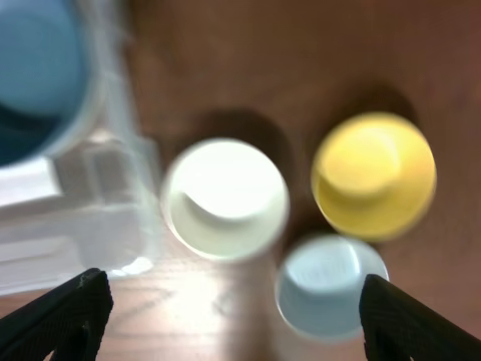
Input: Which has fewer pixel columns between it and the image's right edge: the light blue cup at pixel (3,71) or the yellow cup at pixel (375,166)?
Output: The yellow cup
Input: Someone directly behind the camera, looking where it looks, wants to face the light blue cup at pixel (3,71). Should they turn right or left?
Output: Left
